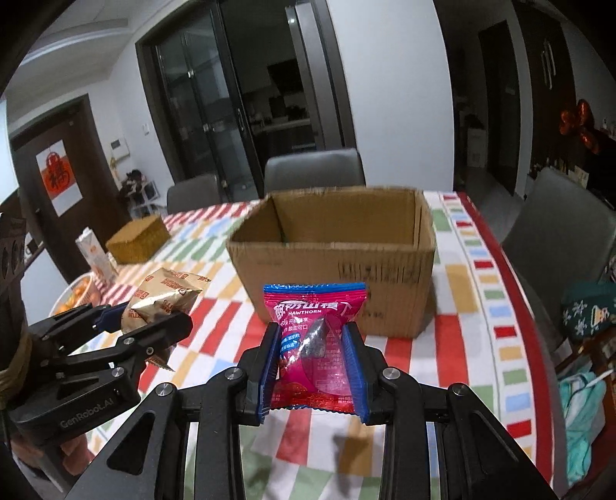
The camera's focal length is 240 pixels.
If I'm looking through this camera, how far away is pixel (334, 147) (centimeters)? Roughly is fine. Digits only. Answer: 145
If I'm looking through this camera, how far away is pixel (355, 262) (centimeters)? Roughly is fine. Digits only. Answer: 22
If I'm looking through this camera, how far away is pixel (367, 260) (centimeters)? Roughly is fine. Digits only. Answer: 22
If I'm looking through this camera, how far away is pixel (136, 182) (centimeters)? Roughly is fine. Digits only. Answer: 165
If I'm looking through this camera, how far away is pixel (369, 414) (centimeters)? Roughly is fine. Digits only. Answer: 6
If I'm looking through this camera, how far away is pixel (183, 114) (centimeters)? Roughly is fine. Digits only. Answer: 143
